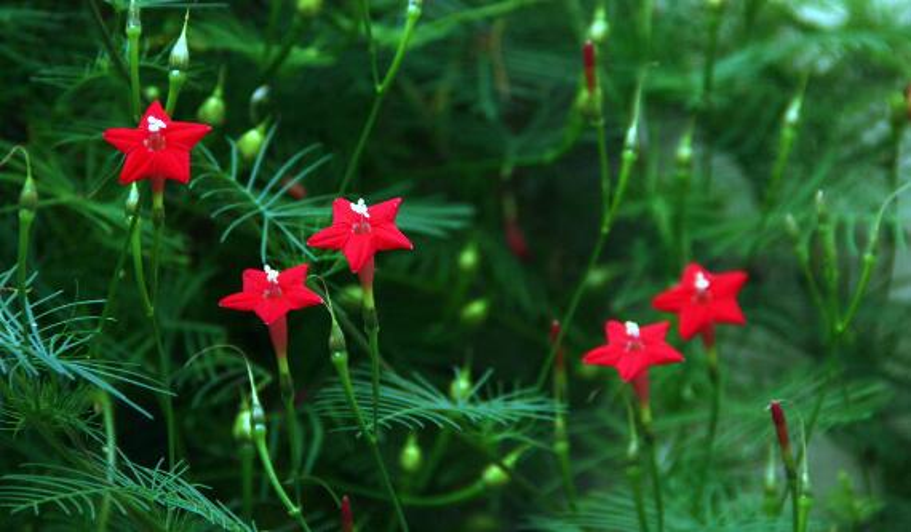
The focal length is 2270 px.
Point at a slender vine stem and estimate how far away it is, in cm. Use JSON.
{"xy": [360, 417], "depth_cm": 40.8}
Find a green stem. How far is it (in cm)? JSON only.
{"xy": [157, 339], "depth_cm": 41.8}
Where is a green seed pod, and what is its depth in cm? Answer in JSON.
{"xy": [181, 50], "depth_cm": 42.1}
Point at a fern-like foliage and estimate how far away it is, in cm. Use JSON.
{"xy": [438, 404], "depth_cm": 44.1}
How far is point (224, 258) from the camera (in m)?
0.562
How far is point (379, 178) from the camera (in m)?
0.600
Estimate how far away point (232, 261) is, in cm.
56.2
